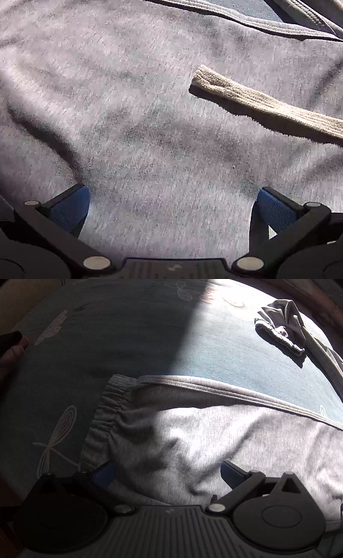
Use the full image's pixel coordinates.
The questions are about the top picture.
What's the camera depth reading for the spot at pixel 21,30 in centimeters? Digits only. 18.3
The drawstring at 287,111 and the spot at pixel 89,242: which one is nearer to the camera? spot at pixel 89,242
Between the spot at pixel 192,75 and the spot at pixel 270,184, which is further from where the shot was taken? spot at pixel 192,75
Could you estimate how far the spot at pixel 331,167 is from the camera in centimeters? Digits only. 14.9
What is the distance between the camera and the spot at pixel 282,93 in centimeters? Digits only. 16.7
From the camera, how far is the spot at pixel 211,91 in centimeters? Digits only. 16.5
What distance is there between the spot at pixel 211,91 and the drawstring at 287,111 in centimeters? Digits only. 5.4
